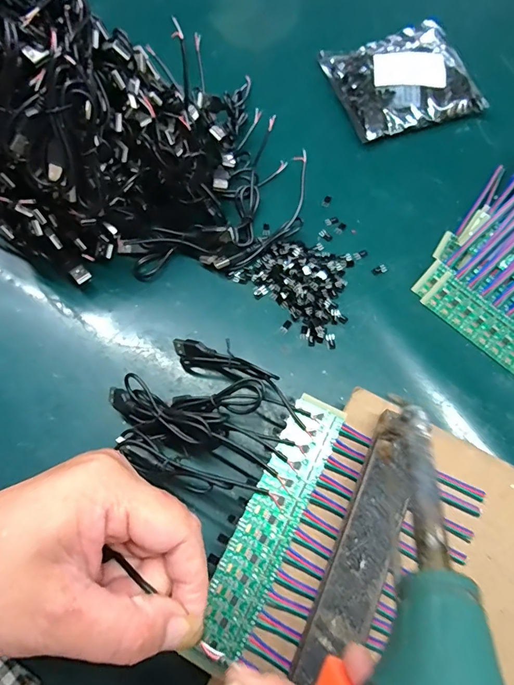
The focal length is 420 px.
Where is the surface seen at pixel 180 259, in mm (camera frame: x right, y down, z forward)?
(-68, -74, 372)

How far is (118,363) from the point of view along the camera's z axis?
0.335 m

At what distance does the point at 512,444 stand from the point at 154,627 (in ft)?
0.891

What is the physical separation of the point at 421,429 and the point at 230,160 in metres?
0.301

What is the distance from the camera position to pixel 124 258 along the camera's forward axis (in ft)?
1.211

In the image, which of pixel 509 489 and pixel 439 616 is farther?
pixel 509 489

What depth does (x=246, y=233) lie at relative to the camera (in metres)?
0.371

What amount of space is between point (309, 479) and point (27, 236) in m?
0.291

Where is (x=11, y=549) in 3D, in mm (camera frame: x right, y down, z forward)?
(-88, 74, 149)

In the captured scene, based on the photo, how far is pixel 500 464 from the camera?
268mm

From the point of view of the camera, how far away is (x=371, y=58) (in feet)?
1.443

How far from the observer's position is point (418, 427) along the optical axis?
0.201m

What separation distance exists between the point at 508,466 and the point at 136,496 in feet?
0.767

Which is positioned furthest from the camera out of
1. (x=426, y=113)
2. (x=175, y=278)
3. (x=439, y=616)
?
(x=426, y=113)

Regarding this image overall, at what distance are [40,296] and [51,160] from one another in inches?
4.94

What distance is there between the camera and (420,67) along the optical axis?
1.390ft

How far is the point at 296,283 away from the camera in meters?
0.355

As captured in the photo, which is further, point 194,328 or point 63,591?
point 194,328

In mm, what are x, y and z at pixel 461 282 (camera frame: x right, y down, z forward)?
(167, -49, 340)

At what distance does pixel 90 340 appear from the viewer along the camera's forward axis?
344mm

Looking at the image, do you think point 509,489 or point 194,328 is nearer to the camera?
point 509,489

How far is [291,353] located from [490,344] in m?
0.159

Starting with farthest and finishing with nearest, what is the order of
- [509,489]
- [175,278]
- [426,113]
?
[426,113] > [175,278] > [509,489]
